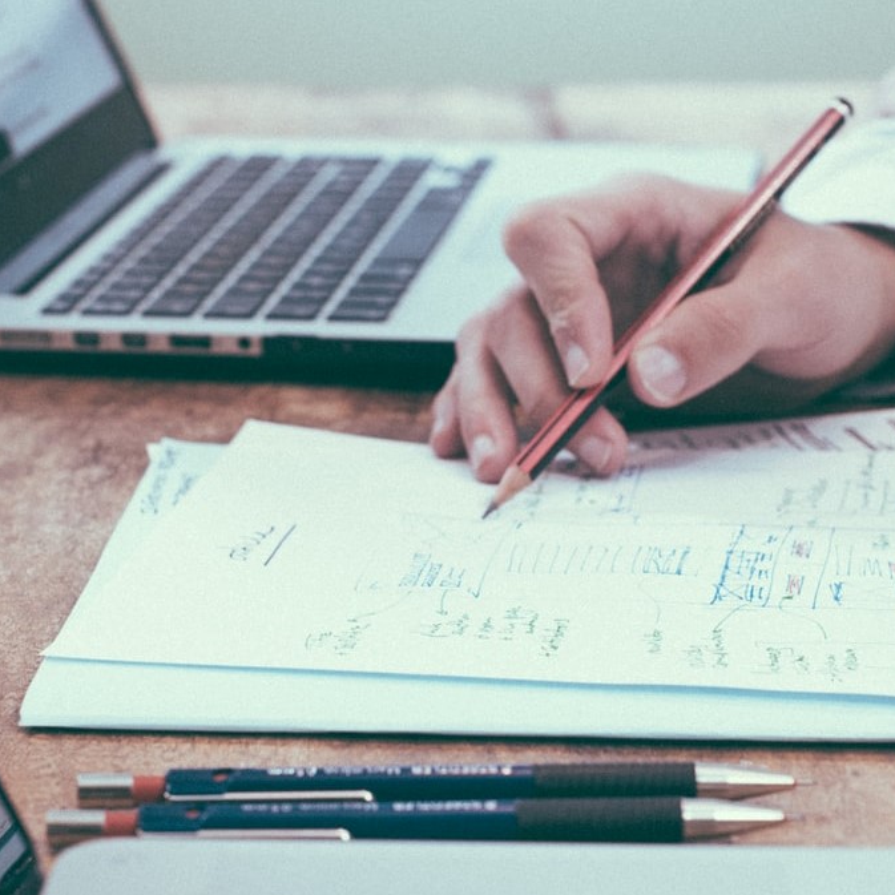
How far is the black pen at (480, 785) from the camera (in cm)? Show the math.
Edges: (73, 785), (802, 781)
Actual size across the line of sight ≈ 19.2 cm
Size in pixels = √((802 - 73)² + (785 - 781)²) = 729 px
Focal length ≈ 1530 px
Distance = focal length · actual size / size in pixels = 1530 · 19.2 / 729 = 40.3 cm
